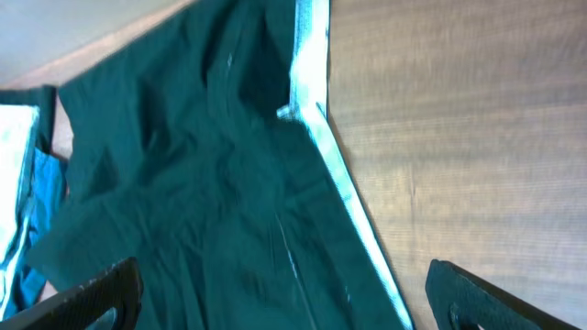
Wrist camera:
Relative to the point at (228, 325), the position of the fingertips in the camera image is higher.
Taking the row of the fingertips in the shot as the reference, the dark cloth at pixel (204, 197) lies above it.
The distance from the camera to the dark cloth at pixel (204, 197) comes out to 15 in.
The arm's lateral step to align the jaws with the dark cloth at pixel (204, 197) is 4 in left.
